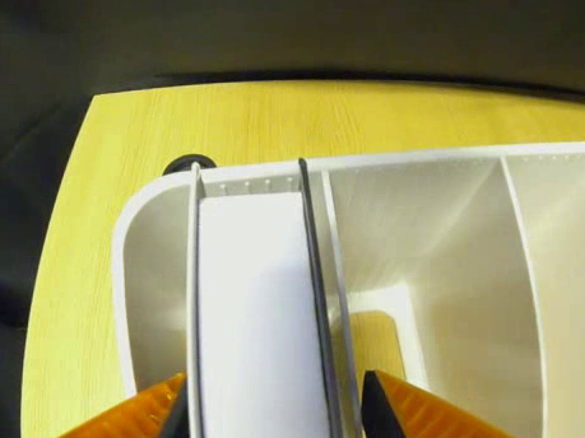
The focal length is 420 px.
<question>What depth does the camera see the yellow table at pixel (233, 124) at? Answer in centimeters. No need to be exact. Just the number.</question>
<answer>39</answer>
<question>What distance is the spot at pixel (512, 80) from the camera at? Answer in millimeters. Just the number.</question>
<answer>405</answer>
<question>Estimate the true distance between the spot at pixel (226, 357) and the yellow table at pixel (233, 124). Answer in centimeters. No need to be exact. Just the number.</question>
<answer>32</answer>
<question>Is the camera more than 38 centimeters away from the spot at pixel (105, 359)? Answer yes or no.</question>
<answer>No.</answer>
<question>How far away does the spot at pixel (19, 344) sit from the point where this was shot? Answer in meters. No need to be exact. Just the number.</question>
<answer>0.48</answer>
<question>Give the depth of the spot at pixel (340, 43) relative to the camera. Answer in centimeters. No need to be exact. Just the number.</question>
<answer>36</answer>
